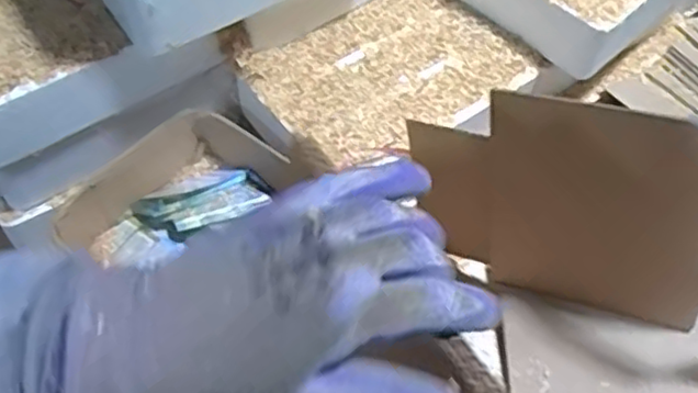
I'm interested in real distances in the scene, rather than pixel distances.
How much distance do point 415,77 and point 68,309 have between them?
46.5 cm

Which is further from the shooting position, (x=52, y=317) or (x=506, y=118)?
(x=506, y=118)

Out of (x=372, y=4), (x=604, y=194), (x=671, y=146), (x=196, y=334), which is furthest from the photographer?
(x=372, y=4)

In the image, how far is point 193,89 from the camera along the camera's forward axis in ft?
2.282

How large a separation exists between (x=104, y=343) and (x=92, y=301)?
17 millimetres

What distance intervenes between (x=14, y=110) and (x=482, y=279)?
45.8 centimetres

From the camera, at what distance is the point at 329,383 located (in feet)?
0.935

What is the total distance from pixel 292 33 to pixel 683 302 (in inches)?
16.86

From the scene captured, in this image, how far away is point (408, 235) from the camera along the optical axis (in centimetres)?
29.9

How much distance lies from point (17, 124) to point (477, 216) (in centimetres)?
39.9

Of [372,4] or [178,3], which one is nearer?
[178,3]

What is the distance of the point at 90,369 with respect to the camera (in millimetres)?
282

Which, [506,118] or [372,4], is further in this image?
[372,4]

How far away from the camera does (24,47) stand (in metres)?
0.595

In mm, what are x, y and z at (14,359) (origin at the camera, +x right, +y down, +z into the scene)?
(-122, 59, 278)

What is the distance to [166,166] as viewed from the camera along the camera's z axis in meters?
0.690

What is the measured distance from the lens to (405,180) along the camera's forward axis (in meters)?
0.327

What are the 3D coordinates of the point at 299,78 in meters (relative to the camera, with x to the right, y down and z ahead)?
(-0.047, -0.113, 0.680)

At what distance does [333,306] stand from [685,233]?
1.321 ft

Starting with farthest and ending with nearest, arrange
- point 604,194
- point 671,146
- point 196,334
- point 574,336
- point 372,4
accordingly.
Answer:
1. point 372,4
2. point 574,336
3. point 604,194
4. point 671,146
5. point 196,334

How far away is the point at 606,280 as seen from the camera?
650 millimetres

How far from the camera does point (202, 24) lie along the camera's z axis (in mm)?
590

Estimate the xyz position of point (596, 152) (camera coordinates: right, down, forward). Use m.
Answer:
(0.190, -0.035, 0.550)
